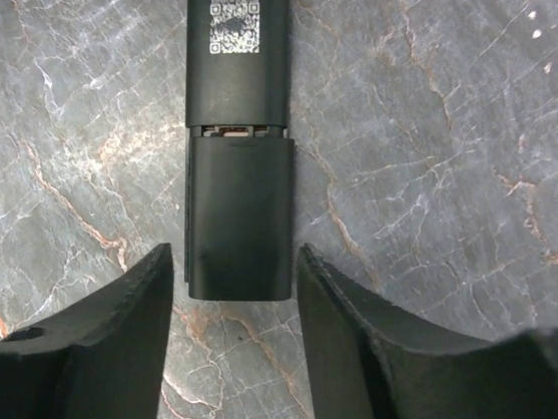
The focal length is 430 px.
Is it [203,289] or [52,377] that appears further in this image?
[203,289]

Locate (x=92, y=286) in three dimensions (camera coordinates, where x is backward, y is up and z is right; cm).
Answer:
(-17.8, -3.3, -8.0)

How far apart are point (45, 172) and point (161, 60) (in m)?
0.070

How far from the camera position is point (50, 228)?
7.03 inches

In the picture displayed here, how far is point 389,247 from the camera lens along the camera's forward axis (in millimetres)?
174

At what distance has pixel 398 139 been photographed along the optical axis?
0.173 meters

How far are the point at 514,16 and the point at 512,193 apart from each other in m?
0.067

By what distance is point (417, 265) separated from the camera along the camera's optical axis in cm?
17.4

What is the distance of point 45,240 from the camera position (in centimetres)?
17.9

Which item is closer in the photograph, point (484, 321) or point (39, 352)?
point (39, 352)

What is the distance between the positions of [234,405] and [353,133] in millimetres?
120

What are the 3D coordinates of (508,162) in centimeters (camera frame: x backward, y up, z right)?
(-17.2, 1.8, 8.7)

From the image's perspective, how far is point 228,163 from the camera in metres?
0.160

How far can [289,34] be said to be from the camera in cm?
17.3

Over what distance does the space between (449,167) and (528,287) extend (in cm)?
5.4

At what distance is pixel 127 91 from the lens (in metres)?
0.176

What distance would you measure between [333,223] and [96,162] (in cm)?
10.2

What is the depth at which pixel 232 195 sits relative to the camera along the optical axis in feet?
0.528

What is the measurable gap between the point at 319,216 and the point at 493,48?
0.301 feet

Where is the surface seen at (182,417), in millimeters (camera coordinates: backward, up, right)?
(-178, -87, -40)

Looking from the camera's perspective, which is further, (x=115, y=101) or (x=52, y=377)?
(x=115, y=101)
